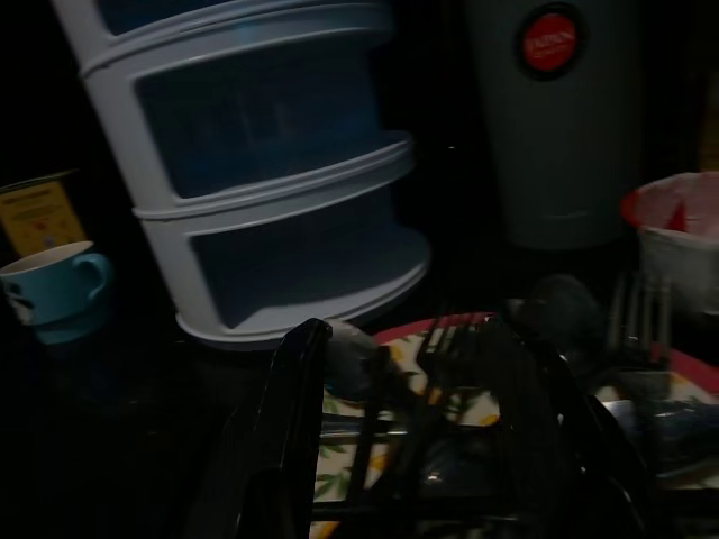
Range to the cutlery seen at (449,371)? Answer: The camera is 23.2 cm from the cutlery seen at (449,371).
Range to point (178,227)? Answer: The camera is 31.1 cm from point (178,227).
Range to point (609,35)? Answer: The camera is 31.3 cm from point (609,35).
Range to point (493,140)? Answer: The camera is 38.9 cm from point (493,140).
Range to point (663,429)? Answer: The camera is 16.1 cm from point (663,429).
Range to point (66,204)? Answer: The camera is 47.5 cm from point (66,204).
